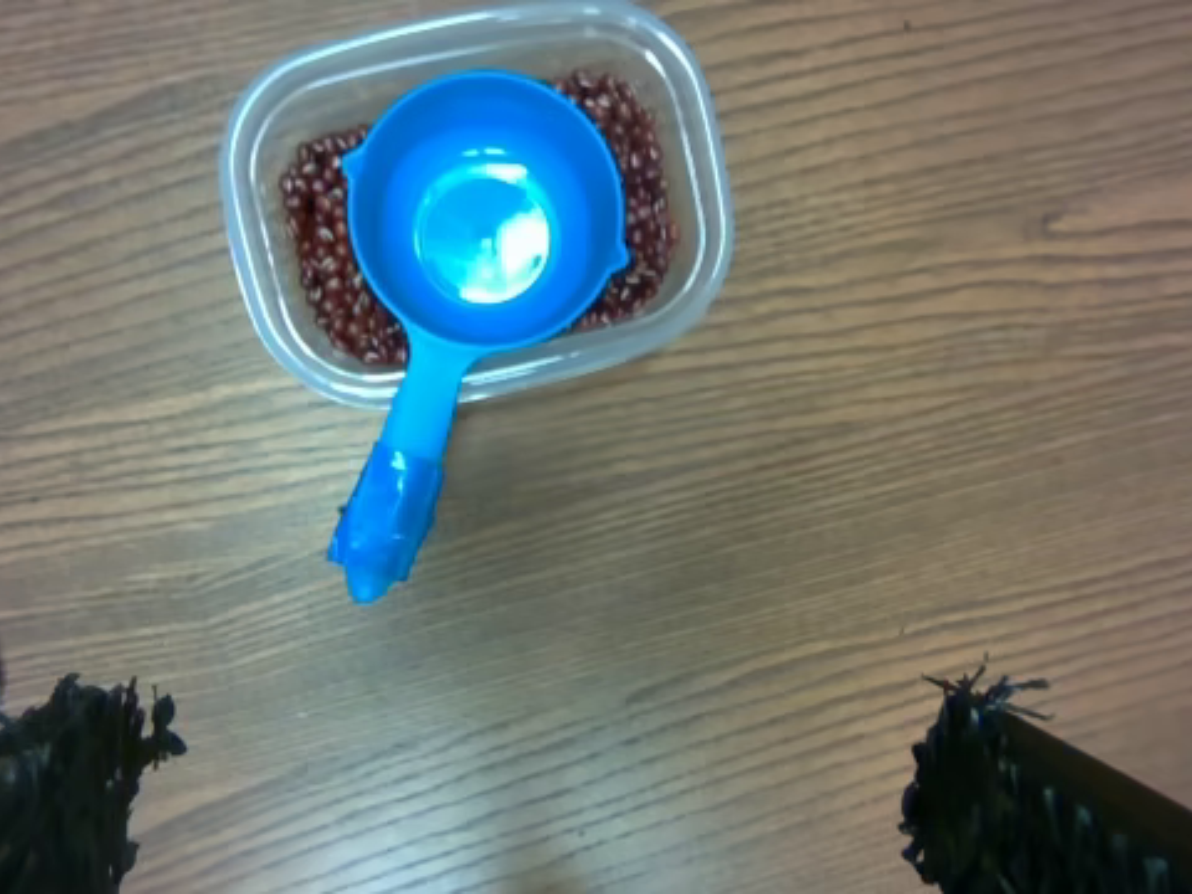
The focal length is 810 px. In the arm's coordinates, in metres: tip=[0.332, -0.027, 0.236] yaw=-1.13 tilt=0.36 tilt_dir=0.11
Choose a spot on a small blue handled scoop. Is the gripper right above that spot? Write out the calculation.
Small blue handled scoop: pixel (480, 224)
Where the gripper would land: (472, 473)
Offset right in the picture ≈ 0.001 m
Offset up in the picture ≈ 0.097 m
Picture right, in the arm's axes = (cos(yaw), sin(yaw)) = (cos(-1.13), sin(-1.13)) = (0.427, -0.904)
Picture up, in the arm's axes = (-sin(yaw), cos(yaw)) = (0.904, 0.427)
Move = offset right · picture right + offset up · picture up = 0.001 · (0.427, -0.904) + 0.097 · (0.904, 0.427) = (0.088, 0.041) m
Target = tip + move = (0.332, -0.027) + (0.088, 0.041) = (0.420, 0.014) m
Distance to move = √(0.088² + 0.041²) = 0.097 m
Lined up (within 0.02 m)? 0.097 ≥ 0.02, so no
